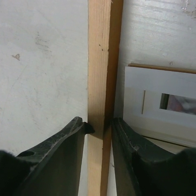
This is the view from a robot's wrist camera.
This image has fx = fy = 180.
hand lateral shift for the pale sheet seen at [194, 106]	65 mm to the right
